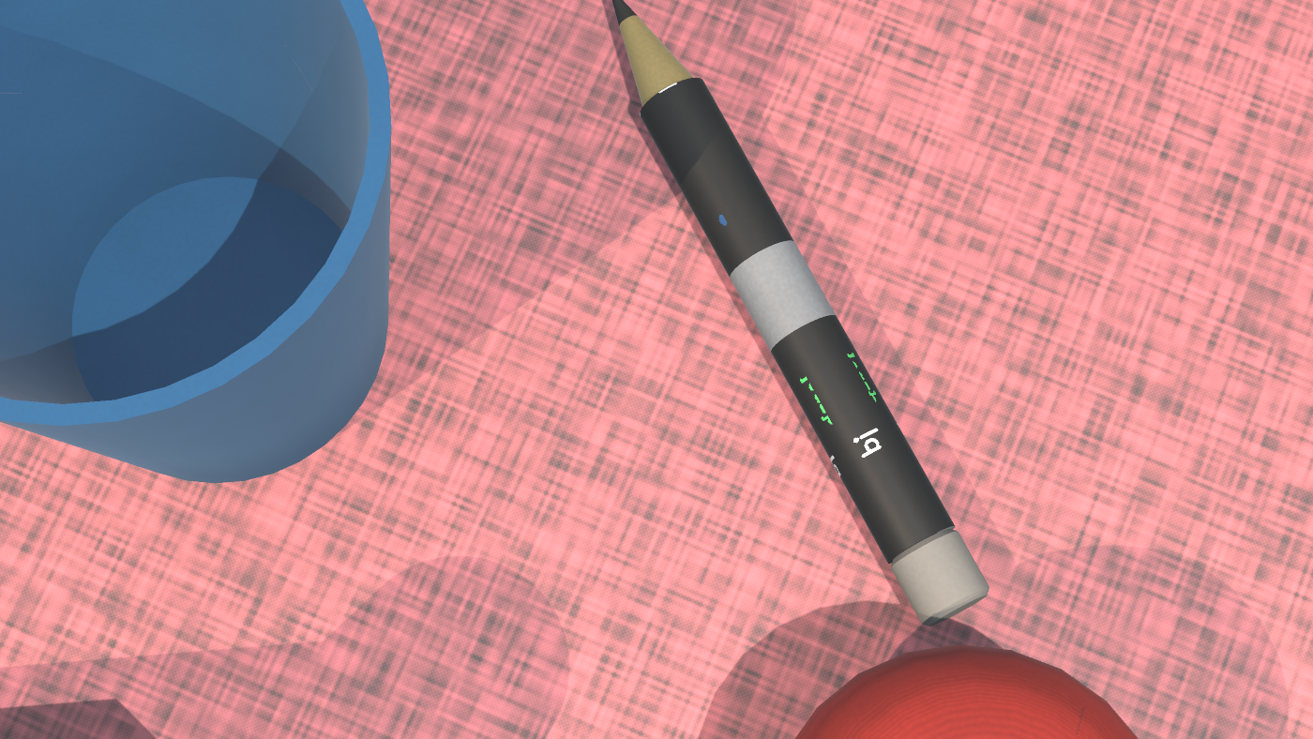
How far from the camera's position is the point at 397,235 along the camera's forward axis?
1.311 ft

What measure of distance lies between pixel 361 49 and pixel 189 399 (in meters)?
0.055

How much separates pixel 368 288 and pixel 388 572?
0.248ft

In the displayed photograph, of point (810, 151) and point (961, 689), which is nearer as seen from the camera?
point (961, 689)

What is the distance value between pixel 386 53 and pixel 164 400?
135 millimetres

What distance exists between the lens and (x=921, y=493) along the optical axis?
0.374m

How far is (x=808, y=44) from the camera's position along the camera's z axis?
409 mm

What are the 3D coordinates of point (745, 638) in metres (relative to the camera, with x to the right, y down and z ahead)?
(0.016, 0.047, 0.380)

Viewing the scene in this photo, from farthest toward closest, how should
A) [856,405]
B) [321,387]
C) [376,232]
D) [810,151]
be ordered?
[810,151], [856,405], [321,387], [376,232]

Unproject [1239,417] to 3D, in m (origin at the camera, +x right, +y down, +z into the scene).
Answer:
(0.105, 0.009, 0.390)

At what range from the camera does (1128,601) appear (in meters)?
0.381

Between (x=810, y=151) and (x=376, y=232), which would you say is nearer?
(x=376, y=232)

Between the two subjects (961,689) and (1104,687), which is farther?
(1104,687)

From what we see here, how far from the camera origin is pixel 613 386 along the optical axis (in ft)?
1.286

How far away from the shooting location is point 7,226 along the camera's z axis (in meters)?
0.364

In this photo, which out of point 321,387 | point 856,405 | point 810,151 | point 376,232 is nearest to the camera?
point 376,232

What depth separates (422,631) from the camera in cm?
38.1

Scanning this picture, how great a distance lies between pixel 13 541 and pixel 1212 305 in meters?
0.221

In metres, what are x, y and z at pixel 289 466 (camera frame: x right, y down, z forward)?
(-0.066, 0.017, 0.388)

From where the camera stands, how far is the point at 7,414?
290mm

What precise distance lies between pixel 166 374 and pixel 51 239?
0.031 meters

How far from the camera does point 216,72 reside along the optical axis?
36.3 cm

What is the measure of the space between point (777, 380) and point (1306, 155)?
0.355ft
